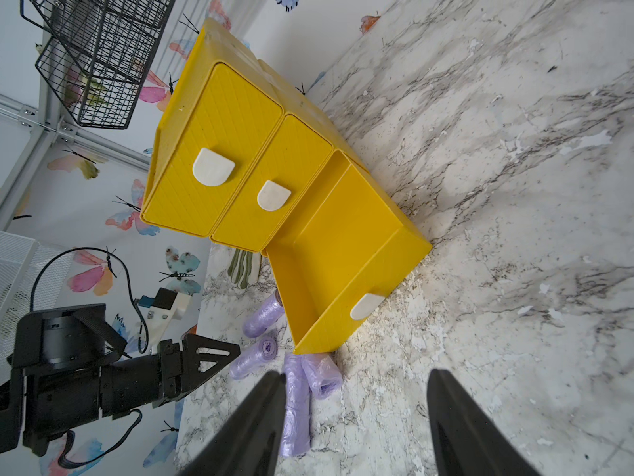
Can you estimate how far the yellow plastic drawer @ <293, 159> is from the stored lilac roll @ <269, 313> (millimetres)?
232 mm.
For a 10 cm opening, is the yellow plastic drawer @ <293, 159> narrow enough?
Yes.
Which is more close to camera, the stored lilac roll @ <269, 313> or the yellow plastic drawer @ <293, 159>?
The yellow plastic drawer.
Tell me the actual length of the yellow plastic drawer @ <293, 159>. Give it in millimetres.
181 mm.
